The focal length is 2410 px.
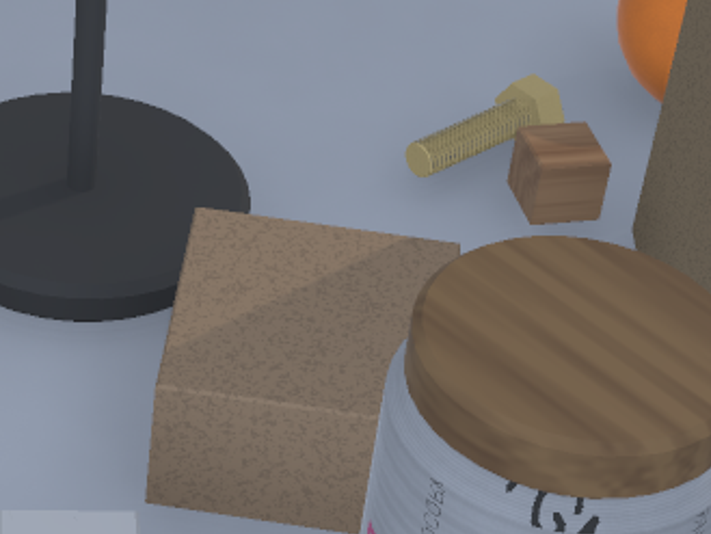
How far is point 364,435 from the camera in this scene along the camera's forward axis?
0.61 meters

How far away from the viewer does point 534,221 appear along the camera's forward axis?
29.58 inches

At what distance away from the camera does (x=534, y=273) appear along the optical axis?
503 mm

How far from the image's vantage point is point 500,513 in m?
0.47

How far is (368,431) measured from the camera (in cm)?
61.3

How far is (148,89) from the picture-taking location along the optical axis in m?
0.79

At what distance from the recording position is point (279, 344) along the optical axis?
62.8 cm

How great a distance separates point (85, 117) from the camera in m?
0.70
